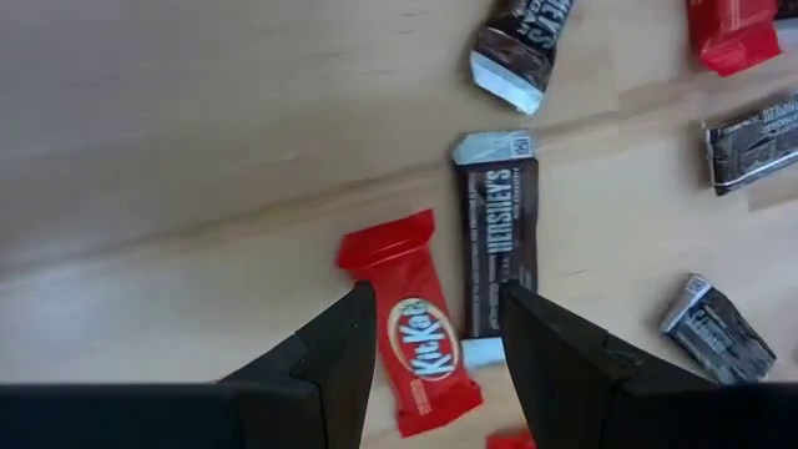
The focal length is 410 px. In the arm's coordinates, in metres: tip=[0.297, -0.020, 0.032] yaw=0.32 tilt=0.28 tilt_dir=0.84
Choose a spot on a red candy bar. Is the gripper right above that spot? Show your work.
Red candy bar: at (383, 256)
Spot straight below the gripper: (407, 263)
Error right in the picture ≈ -0.009 m
Error up in the picture ≈ 0.003 m
Picture right, in the arm's axes = (cos(yaw), sin(yaw)) = (cos(0.32), sin(0.32)) = (0.949, 0.315)
Picture up, in the arm's axes = (-sin(yaw), cos(yaw)) = (-0.315, 0.949)
Move = error right · picture right + error up · picture up = -0.009 · (0.949, 0.315) + 0.003 · (-0.315, 0.949) = (-0.009, 0.000) m
Target = tip + move = (0.297, -0.020) + (-0.009, 0.000) = (0.288, -0.020) m
Length of the move = √((-0.009)² + 0.000²) = 0.009 m
Lined up (within 0.02 m)? 0.009 < 0.02, so yes
